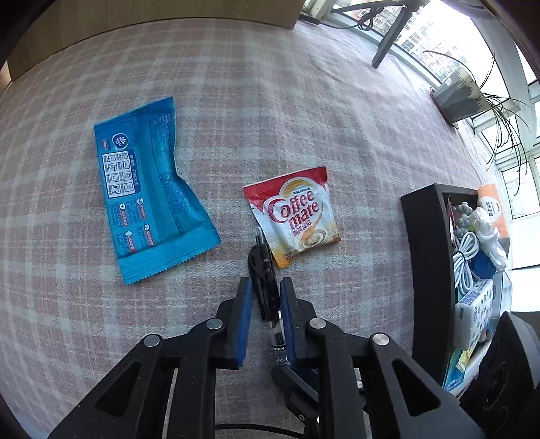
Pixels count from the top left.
What's the 3D distance the black box at (x=425, y=257) to point (x=432, y=126), in inches? A rough figure will do. Format: JSON

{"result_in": 11}

What's the 3D distance the Coffee-mate sachet at (x=297, y=216) to the blue packet at (x=149, y=199), in inches? A rough figure will do. Format: JSON

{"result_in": 4}

What's the 3D distance point (x=427, y=228) to point (x=134, y=254), in inches? A rough figure will do. Format: JSON

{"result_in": 8}

What's the 3D distance point (x=277, y=134) to point (x=359, y=107), in inches? A rough figure will do. Format: JSON

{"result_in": 5}

What's the 3D distance point (x=316, y=145) to point (x=334, y=346), in inches? A rough figure will do. Format: JSON

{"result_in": 5}

Find the depth of the blue packet at (x=149, y=199). (Unit: inches) A rough figure will do. Format: JSON

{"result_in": 4}

What distance separates point (x=359, y=107) from the camera, in inches? A rough figure will do. Format: JSON

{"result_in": 7}

farther from camera: the Coffee-mate sachet at (x=297, y=216) or point (x=432, y=126)? Format: JSON

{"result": "point (x=432, y=126)"}

